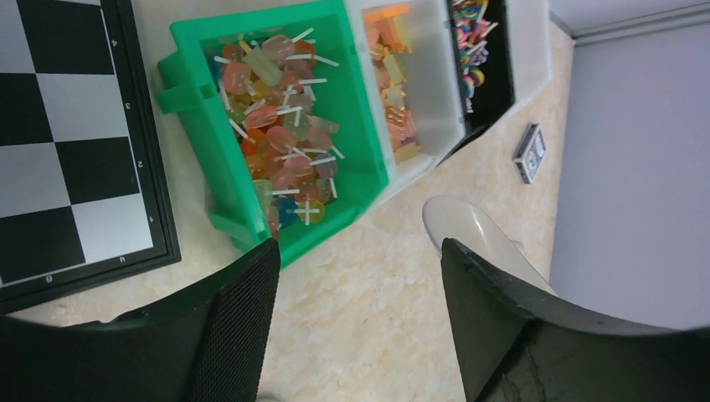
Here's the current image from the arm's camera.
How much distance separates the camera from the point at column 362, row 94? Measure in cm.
26.8 centimetres
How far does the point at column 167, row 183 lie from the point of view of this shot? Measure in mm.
253 millimetres
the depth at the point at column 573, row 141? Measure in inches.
32.3 inches
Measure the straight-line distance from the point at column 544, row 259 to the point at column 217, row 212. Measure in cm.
73.4 centimetres
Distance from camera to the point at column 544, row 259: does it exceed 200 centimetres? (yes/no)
no
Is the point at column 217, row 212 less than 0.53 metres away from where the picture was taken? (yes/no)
yes
